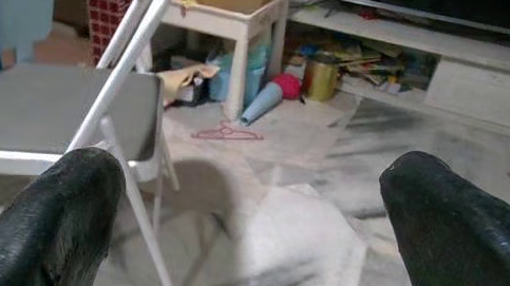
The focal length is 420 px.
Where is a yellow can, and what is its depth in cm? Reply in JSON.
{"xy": [320, 76], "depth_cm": 174.2}
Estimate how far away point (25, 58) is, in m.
0.990
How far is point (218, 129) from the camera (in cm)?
154.5
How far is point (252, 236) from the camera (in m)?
1.123
